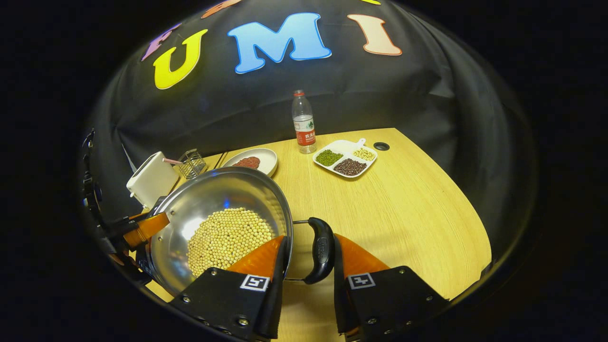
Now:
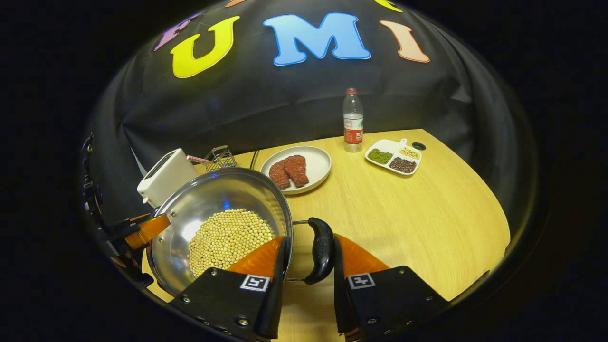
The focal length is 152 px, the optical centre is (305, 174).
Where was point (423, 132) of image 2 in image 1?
[394, 131]
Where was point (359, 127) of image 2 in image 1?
[308, 129]
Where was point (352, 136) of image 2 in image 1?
[301, 138]
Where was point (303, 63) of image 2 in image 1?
[262, 69]
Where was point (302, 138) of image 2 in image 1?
[264, 141]
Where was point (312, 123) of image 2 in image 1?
[272, 125]
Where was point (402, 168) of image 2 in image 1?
[347, 170]
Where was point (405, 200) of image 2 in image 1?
[340, 204]
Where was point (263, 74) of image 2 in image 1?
[227, 82]
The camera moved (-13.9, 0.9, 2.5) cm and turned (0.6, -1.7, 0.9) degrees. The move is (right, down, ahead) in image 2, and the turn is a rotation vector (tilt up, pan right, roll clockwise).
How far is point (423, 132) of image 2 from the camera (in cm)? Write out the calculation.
In image 1: (394, 131)
Lens distortion: too large to triangulate
Depth ≈ 49.8 cm
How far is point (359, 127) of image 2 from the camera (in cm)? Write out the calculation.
In image 1: (308, 129)
Lens distortion: too large to triangulate
Depth ≈ 40.7 cm
